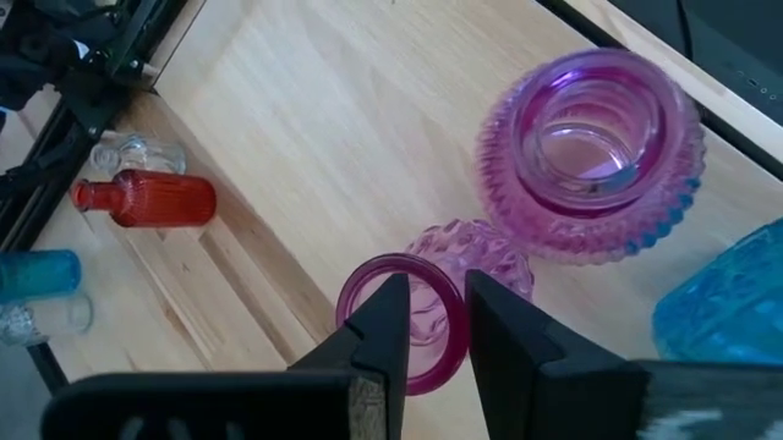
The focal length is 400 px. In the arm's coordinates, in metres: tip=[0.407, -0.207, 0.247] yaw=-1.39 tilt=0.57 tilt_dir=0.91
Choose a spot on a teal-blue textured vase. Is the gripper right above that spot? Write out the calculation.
Teal-blue textured vase: pixel (722, 330)
Where the gripper would land: (437, 287)
Gap right in the picture: about 0.070 m
Gap up in the picture: about -0.011 m
Picture right, in the arm's axes = (cos(yaw), sin(yaw)) = (cos(-1.39), sin(-1.39)) = (0.180, -0.984)
Picture up, in the arm's axes = (-sin(yaw), cos(yaw)) = (0.984, 0.180)
Move = gap right * picture right + gap up * picture up = 0.070 * (0.180, -0.984) + (-0.011) * (0.984, 0.180) = (0.002, -0.071) m
Goal = tip + move = (0.407, -0.207) + (0.002, -0.071) = (0.409, -0.278) m
Distance to move = sqrt(0.002^2 + (-0.071)^2) = 0.071 m
Lined up (within 0.02 m)? 0.071 >= 0.02, so no
